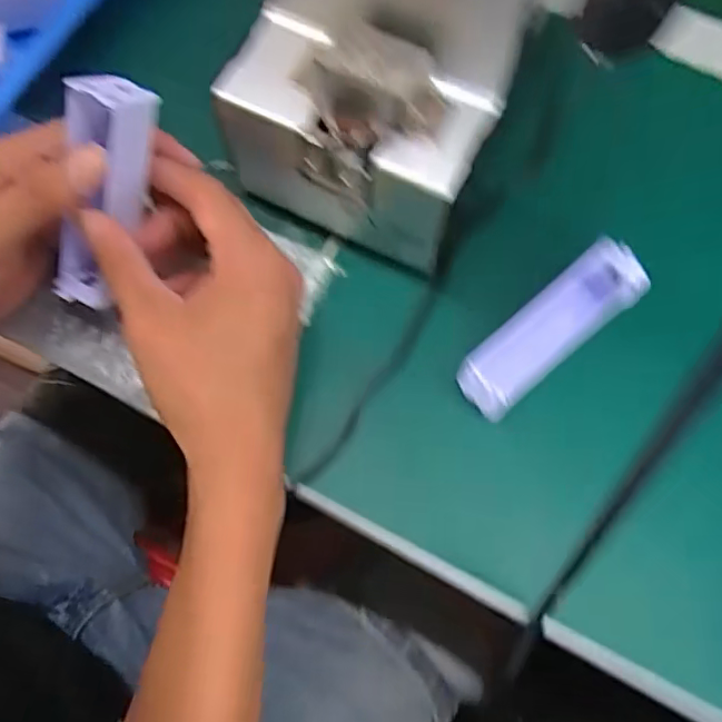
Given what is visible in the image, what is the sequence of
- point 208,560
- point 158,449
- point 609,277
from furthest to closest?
point 158,449 > point 609,277 > point 208,560

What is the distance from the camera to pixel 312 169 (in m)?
0.309

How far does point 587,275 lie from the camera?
12.85 inches

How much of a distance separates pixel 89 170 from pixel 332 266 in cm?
13.1

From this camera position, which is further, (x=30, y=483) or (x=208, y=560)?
(x=30, y=483)

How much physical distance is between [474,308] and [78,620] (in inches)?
13.52

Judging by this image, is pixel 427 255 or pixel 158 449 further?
pixel 158 449

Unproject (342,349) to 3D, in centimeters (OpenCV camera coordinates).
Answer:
(-1.0, -0.6, 33.7)

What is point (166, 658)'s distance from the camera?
0.893 feet

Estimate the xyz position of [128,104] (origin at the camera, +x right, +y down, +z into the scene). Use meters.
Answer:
(-0.099, -0.109, 0.271)

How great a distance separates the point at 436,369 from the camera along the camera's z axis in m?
0.326

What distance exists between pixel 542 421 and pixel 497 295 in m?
0.069

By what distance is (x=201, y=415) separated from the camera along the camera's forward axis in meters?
0.257

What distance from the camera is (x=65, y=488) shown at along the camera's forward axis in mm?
508

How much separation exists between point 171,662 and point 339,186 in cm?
23.2

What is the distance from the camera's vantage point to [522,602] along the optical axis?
11.64 inches

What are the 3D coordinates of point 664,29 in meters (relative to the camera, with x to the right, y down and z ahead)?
(0.201, -0.220, 0.435)

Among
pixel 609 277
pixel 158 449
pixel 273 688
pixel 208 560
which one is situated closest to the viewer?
pixel 208 560

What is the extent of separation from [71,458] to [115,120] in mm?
352

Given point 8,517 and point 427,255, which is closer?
point 427,255

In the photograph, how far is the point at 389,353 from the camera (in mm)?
333

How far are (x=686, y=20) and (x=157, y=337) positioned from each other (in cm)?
40.3

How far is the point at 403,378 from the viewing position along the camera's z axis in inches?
12.99
